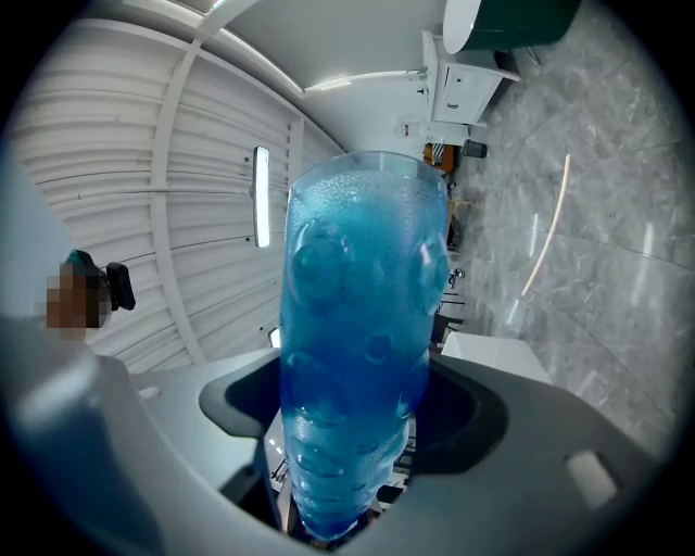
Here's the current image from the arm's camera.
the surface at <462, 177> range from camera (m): 3.44
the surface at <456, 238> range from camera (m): 3.92
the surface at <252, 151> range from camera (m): 2.45
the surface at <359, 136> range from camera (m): 3.91
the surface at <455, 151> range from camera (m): 3.60
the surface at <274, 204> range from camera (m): 3.22
